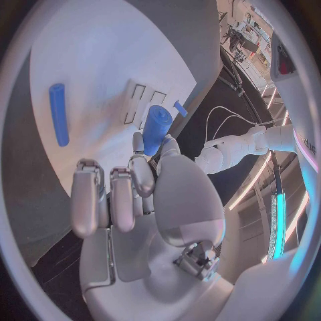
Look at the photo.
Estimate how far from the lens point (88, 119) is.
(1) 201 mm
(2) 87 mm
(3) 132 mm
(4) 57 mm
2
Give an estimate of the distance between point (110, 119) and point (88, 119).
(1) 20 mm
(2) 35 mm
2
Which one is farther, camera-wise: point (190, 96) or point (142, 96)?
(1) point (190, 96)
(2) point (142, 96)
1
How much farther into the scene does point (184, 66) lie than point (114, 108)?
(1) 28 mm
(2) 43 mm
2
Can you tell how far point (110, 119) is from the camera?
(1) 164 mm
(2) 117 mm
2
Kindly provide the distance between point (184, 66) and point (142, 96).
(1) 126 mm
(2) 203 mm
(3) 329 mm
1
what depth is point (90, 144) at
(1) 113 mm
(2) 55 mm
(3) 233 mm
1
